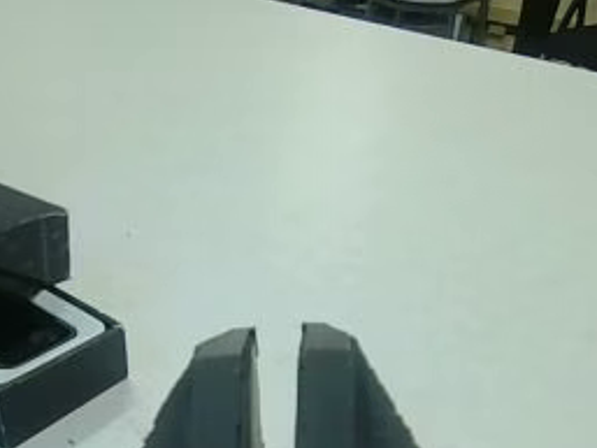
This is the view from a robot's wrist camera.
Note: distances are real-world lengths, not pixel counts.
How far does the point at x=3, y=295 sit from the point at x=533, y=42? Around 255.5cm
How far away from the viewer does the point at x=286, y=100 sit? Around 50.3cm
Relative to the camera, is the point at x=521, y=444 nearer than the point at x=49, y=149? True or false? True
For this photo, is the point at x=3, y=295 or the point at x=533, y=42 closer to the camera? The point at x=3, y=295
